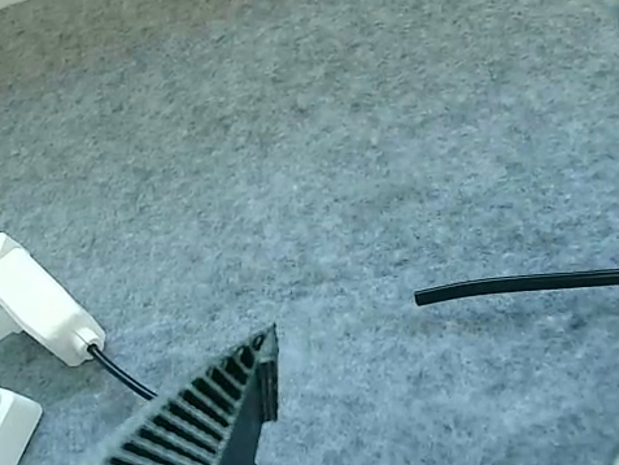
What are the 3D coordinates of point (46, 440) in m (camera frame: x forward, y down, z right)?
(0.213, 0.077, -0.097)

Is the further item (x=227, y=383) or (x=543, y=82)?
(x=543, y=82)

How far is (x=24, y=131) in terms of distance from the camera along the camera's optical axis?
33.2 centimetres

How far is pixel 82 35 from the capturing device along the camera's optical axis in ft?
1.23

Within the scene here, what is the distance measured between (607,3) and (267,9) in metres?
0.17

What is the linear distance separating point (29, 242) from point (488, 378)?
215 mm

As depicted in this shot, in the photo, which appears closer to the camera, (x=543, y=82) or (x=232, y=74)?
(x=543, y=82)

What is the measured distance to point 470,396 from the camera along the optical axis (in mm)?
182

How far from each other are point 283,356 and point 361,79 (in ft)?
0.47

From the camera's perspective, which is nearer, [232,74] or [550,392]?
[550,392]

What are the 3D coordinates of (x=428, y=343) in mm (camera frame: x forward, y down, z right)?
(196, 37, 40)

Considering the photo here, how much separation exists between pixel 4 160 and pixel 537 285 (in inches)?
11.00

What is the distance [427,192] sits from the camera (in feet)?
0.76

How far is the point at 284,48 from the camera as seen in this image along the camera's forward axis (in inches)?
12.24

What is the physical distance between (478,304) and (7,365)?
0.19 m

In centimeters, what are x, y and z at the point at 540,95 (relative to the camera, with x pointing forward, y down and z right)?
(24.5, -5.6, 9.5)

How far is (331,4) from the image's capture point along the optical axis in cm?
32.2

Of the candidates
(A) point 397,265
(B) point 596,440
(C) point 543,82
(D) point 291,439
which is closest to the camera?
(B) point 596,440

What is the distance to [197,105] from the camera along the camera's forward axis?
30.3 cm

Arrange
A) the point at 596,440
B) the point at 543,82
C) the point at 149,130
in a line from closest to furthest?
1. the point at 596,440
2. the point at 543,82
3. the point at 149,130

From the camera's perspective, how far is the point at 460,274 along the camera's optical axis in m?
0.21

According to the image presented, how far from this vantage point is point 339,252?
0.744 feet

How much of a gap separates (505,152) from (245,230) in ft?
0.36
